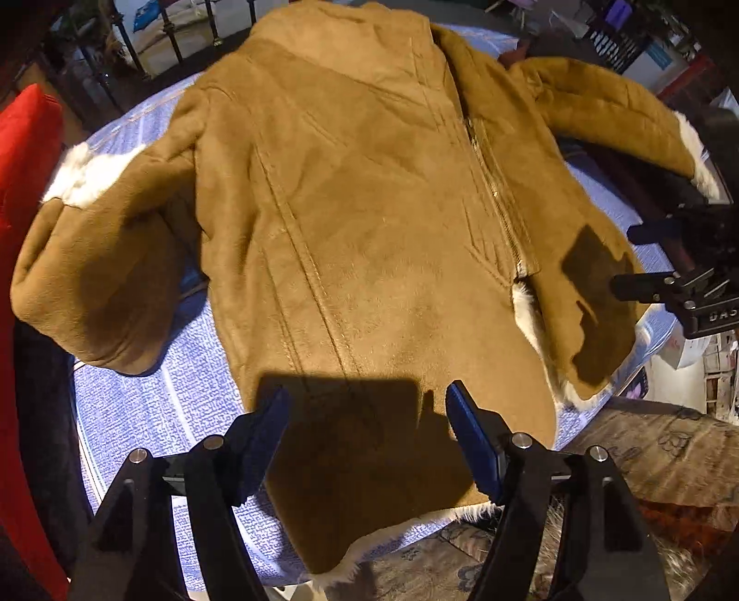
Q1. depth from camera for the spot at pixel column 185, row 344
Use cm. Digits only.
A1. 20.1

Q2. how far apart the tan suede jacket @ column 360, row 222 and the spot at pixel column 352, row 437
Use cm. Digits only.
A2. 13.8

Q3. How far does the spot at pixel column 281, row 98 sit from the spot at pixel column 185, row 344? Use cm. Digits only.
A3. 23.5

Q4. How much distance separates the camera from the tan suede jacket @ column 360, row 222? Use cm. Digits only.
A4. 18.8

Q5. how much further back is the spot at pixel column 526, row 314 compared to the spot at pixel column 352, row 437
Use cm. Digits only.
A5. 4.7

